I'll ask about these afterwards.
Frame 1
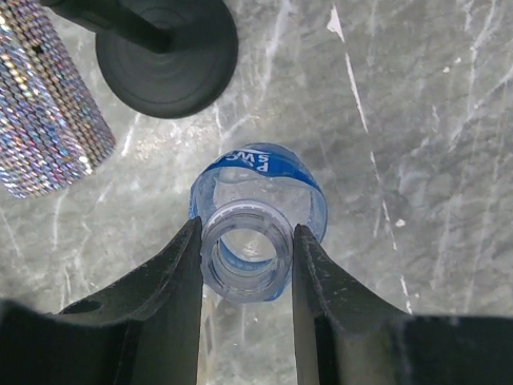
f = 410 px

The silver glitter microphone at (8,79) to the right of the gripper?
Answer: no
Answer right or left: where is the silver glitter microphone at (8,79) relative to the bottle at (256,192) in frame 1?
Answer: left
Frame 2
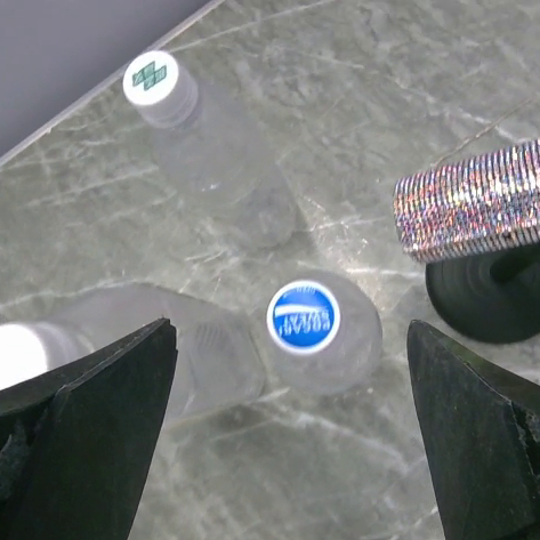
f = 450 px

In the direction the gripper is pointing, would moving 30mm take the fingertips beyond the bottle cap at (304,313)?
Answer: yes
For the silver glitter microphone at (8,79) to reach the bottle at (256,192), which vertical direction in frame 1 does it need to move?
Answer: down
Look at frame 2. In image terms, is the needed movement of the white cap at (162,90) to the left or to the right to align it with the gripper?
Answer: right
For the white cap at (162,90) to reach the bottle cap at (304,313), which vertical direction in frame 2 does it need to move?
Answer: down
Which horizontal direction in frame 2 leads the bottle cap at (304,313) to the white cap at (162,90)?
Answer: left
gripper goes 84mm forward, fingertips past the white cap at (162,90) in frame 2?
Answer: no
